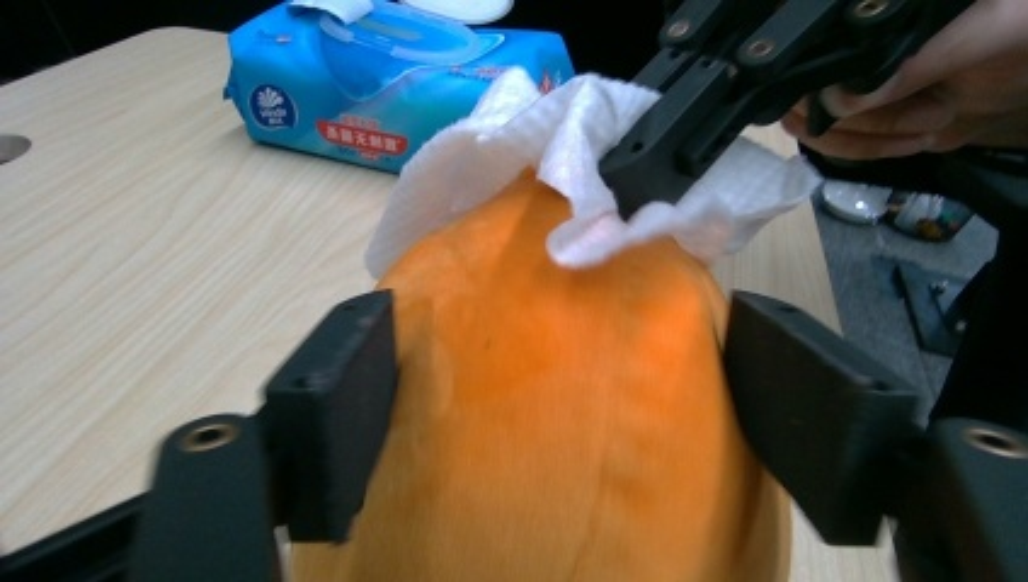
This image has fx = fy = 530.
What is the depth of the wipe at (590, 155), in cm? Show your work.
Real size ≈ 3.9 cm
Edges: (586, 76), (597, 260)
Apparent size = √((597 − 586)² + (260 − 76)²) = 184 px
Distance = focal length × real size / apparent size = 530 × 3.9 / 184 = 11.2 cm
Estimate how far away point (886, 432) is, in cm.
6.6
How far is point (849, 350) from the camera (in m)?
0.075
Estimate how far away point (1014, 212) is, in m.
0.278
